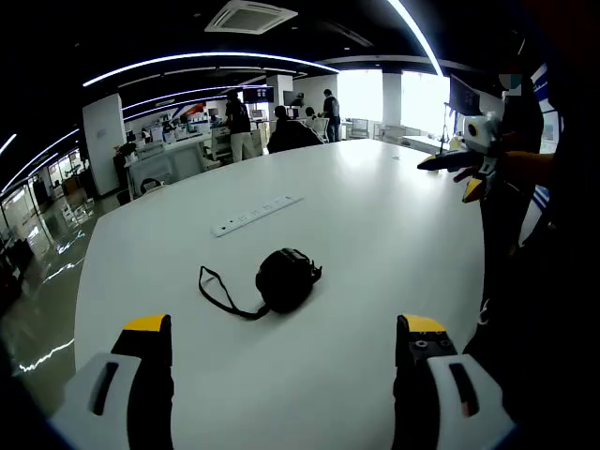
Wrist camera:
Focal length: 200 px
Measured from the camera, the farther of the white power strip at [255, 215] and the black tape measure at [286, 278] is the white power strip.
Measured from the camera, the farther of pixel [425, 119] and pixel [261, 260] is pixel [425, 119].
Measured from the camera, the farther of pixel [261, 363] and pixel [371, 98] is pixel [371, 98].
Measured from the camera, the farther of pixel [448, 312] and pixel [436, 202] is pixel [436, 202].
